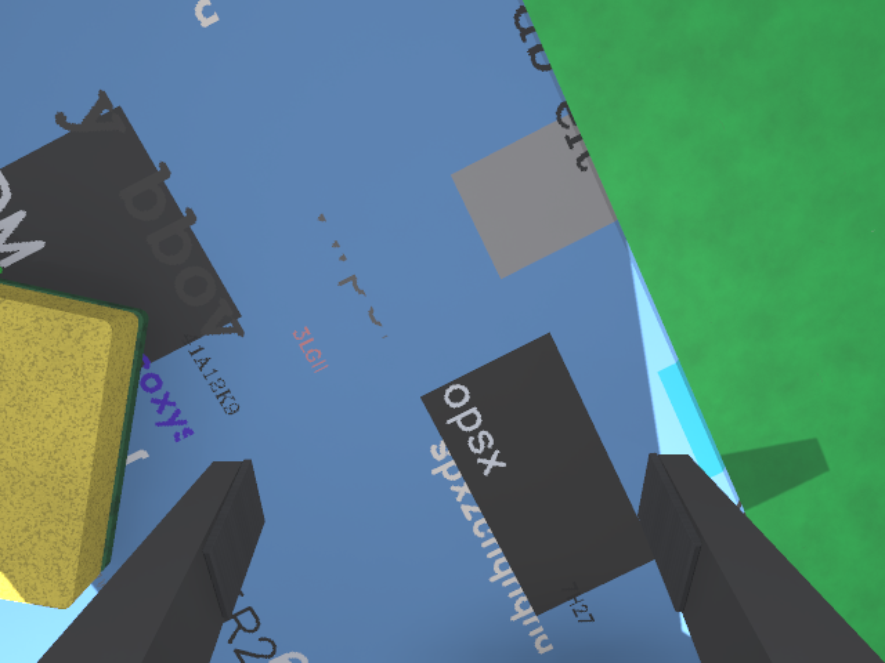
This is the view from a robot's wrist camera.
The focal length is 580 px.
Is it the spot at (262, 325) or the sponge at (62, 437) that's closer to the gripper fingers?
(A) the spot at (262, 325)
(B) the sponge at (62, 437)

(A) the spot at (262, 325)

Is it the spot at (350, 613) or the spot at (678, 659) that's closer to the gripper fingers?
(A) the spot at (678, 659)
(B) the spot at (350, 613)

(B) the spot at (350, 613)

